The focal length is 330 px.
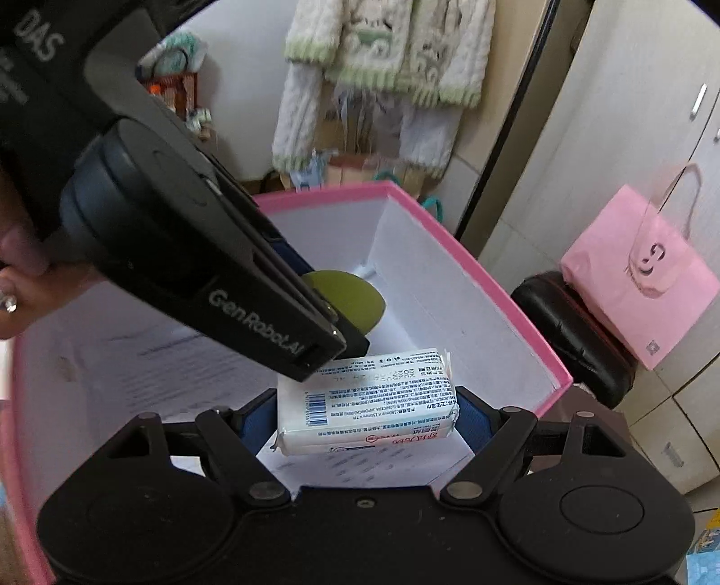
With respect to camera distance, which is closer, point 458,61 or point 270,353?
point 270,353

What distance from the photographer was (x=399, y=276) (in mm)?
290

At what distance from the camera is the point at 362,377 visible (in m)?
0.13

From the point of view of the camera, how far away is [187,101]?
2.784 ft

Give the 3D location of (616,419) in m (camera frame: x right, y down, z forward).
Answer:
(0.314, 0.126, 0.317)

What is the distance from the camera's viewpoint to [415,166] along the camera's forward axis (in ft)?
3.42

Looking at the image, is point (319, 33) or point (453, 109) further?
point (453, 109)

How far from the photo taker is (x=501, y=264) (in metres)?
0.92

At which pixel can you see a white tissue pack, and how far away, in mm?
(367, 396), 125 mm

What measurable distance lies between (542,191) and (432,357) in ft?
2.65

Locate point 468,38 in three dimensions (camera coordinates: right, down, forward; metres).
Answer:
(0.280, -0.756, 0.638)

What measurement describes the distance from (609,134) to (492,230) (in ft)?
1.55

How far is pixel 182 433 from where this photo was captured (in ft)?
0.25

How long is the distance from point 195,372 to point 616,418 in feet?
1.51

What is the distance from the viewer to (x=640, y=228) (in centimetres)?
50.0

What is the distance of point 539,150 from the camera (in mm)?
690

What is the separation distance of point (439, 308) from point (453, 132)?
0.95m

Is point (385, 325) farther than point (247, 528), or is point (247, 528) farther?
point (385, 325)

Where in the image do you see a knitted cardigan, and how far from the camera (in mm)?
[387, 59], 645 mm
